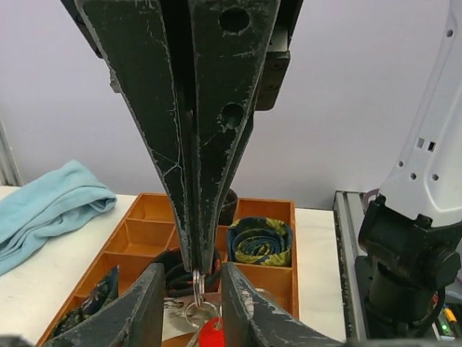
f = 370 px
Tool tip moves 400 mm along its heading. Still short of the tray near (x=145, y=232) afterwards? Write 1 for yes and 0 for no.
0
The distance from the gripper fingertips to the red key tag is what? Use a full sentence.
Right now, the red key tag is 46 mm from the gripper tips.
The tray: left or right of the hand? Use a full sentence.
From the hand's current position, the tray is to the left.
